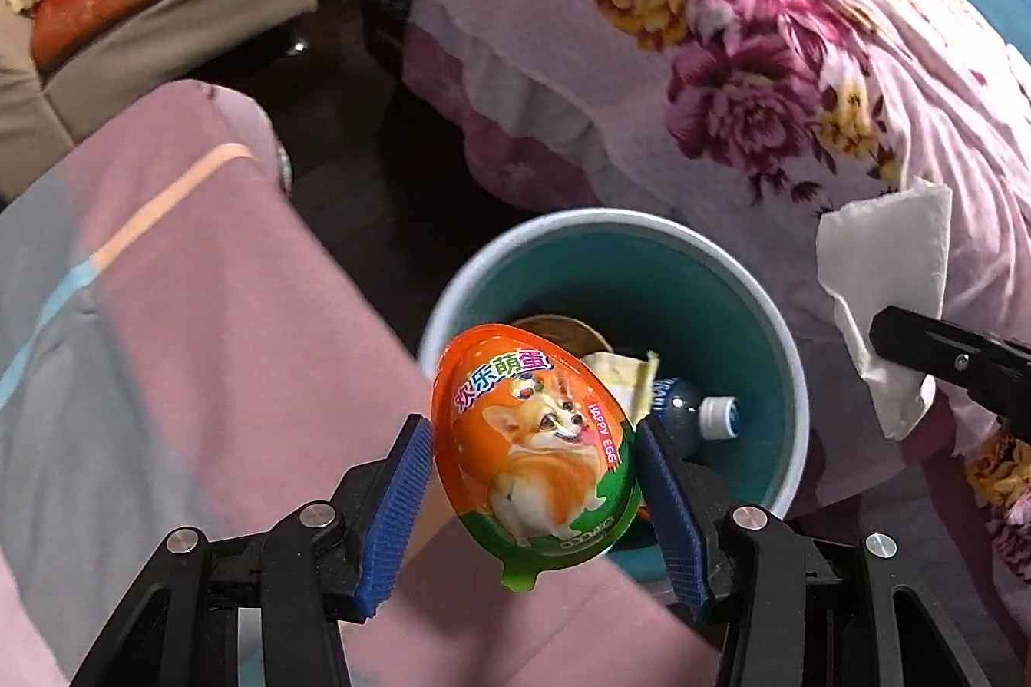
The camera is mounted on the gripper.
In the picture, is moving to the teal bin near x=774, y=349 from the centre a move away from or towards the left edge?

away from

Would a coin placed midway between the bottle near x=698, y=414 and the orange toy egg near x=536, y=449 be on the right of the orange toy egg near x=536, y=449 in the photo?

yes

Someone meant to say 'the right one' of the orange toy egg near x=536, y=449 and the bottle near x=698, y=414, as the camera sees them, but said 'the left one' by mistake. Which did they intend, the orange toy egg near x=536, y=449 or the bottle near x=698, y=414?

the bottle

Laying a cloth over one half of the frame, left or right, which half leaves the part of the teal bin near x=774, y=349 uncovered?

left

